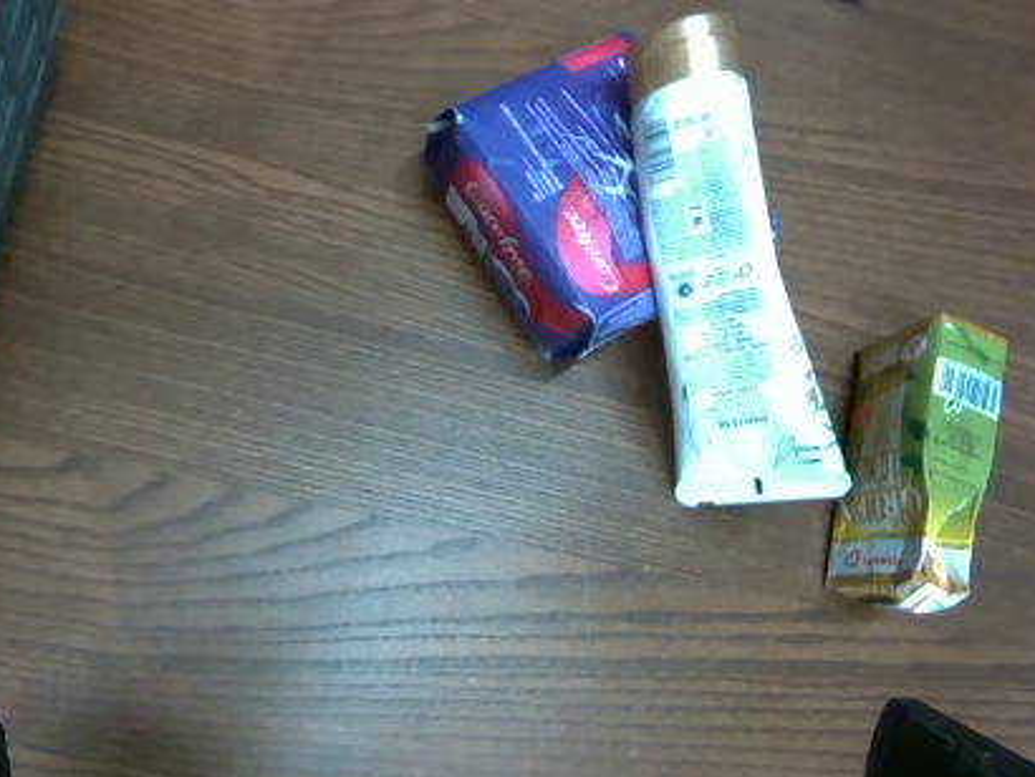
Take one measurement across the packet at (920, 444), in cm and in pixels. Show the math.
True size ≈ 13.8 cm
Edge pixels: (896, 607), (940, 317)
Size in pixels = √((940 - 896)² + (607 - 317)²) = 293 px
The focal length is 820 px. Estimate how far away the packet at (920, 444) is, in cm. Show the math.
Depth = focal length × true size / size in pixels = 820 × 13.8 / 293 = 38.6 cm
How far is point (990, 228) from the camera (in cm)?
47.7
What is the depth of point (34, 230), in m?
0.38
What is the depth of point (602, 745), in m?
0.37
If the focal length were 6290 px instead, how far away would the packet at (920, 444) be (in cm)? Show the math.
Depth = focal length × true size / size in pixels = 6290 × 13.8 / 293 = 296.3 cm
